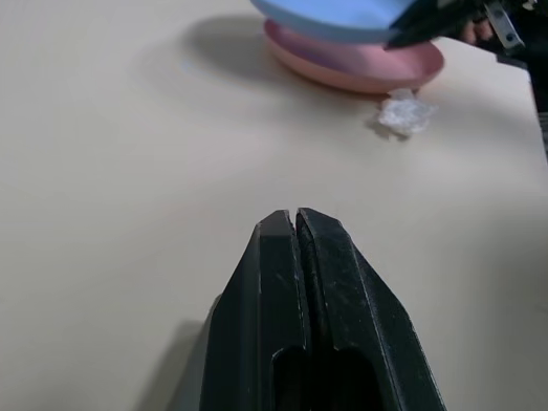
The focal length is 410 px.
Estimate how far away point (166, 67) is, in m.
0.370
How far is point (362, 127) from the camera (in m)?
0.332
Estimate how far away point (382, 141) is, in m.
0.321
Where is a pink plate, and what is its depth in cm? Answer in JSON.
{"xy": [359, 61], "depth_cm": 41.5}
